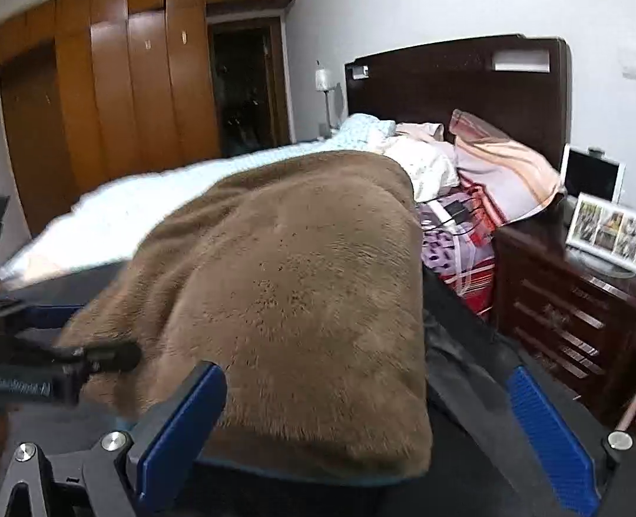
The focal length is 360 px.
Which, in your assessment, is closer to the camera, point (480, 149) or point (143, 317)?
point (143, 317)

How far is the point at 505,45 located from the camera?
1067 mm

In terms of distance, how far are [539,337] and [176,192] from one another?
63.11 inches

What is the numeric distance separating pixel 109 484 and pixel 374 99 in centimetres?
234.2

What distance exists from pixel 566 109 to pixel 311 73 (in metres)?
2.628

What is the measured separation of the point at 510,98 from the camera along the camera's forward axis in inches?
44.50

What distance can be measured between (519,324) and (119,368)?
44.39 inches

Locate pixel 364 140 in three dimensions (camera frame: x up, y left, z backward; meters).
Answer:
(0.550, -0.205, -1.624)

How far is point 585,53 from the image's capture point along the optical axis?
78.9 centimetres

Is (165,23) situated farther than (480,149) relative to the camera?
Yes

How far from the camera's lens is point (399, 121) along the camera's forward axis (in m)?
1.918

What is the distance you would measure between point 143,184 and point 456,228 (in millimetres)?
1651

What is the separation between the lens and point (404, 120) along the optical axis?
6.106 ft

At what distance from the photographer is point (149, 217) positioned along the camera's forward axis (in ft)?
4.441

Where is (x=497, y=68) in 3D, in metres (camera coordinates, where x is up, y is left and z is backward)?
(0.748, -0.669, -1.145)

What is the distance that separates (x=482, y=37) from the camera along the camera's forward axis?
1.160 metres

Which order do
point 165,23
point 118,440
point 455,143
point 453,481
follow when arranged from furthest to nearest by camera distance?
point 165,23
point 455,143
point 453,481
point 118,440

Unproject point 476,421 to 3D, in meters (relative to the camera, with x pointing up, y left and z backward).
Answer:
(-0.124, -0.116, -0.237)

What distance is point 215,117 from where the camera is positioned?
3.208 meters

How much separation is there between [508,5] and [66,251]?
1.893m

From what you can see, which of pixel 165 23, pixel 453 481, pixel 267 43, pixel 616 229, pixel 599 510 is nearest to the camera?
pixel 599 510

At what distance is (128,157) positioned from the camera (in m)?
3.016
